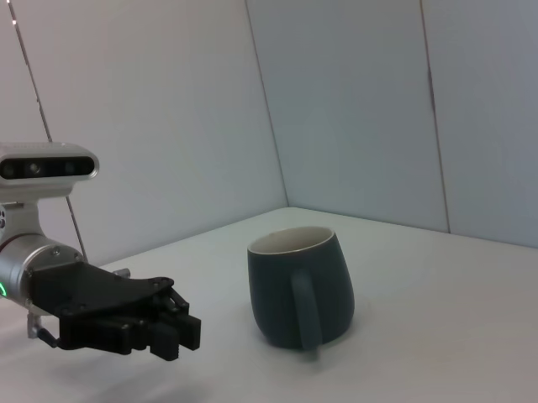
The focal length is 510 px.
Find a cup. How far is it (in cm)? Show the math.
Position in the image: (301, 290)
Edges: (250, 297), (350, 281)
Size in the image = √((350 − 250)² + (297 − 281)²) = 101 px
True size ≈ 8.9 cm
Distance from the camera = focal length × true size ÷ size in the image = 510 × 8.9 ÷ 101 = 44.9 cm
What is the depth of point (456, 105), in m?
0.579
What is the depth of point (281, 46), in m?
0.836
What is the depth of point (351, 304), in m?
0.451
